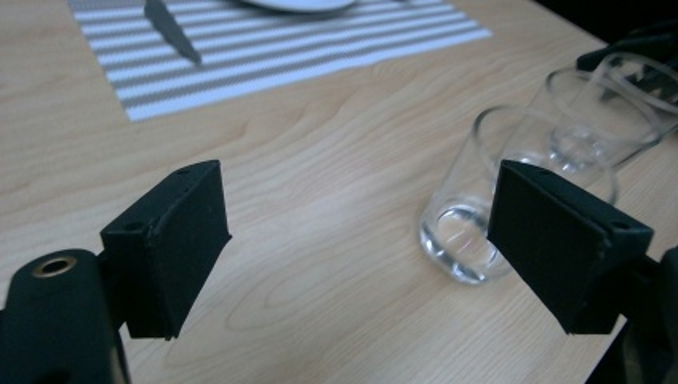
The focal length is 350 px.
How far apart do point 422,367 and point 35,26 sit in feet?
1.245

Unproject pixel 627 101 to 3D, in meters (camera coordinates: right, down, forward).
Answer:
(0.198, -0.062, 0.237)

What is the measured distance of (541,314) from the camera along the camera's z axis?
0.214m

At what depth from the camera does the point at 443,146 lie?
0.295 m

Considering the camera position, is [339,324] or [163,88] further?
[163,88]

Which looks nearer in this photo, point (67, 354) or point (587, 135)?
point (67, 354)

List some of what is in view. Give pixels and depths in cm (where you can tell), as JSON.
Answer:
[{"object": "dark-bladed table knife", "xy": [171, 29], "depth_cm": 31.3}, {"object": "round white plate", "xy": [296, 4]}]

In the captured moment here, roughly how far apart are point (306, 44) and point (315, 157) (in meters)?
0.157

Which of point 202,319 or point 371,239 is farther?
point 371,239

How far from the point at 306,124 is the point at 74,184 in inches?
6.16

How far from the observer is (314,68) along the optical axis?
326 mm

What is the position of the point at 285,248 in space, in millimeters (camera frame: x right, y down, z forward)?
(-32, 33, 204)

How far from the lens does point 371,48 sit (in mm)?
372

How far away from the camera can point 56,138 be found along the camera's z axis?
216mm

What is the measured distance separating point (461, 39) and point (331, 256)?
363mm

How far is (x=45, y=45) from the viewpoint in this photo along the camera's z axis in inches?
10.52

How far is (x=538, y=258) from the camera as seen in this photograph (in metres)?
0.083

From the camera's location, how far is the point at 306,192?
23.2 centimetres
